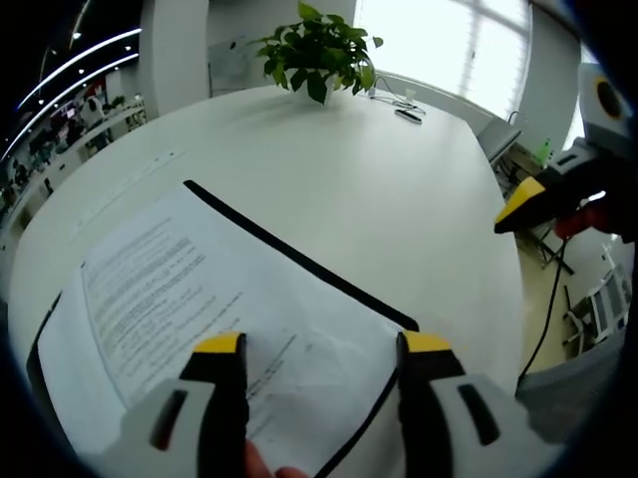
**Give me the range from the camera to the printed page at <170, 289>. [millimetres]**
About 132 mm.

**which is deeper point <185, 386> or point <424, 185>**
Point <424, 185>.

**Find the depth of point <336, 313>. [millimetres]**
About 134 mm.

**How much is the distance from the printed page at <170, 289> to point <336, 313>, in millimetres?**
About 130 mm.

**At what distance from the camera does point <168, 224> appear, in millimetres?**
About 178 mm.

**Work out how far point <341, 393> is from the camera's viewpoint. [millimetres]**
About 97 mm.

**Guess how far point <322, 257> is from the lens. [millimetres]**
About 180 mm.

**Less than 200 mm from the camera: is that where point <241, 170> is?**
No.

